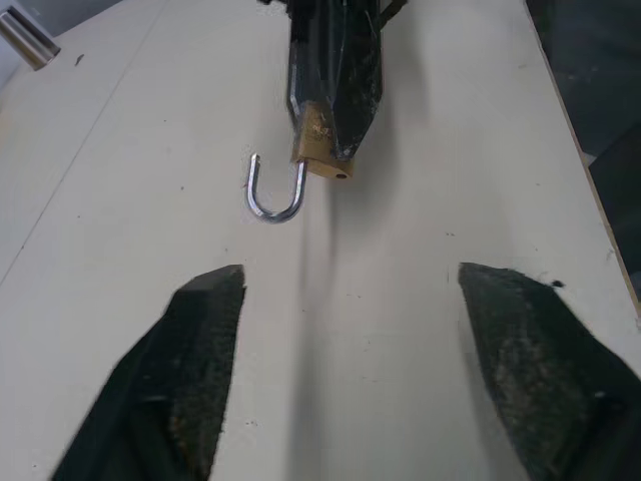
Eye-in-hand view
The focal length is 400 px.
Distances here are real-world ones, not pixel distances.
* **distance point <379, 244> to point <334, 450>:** 8.3 cm.
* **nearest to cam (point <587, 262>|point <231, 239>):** Point <587, 262>.
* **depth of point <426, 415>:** 12.8 cm.
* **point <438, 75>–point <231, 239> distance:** 14.2 cm.
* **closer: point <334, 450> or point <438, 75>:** Point <334, 450>.
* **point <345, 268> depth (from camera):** 17.3 cm.
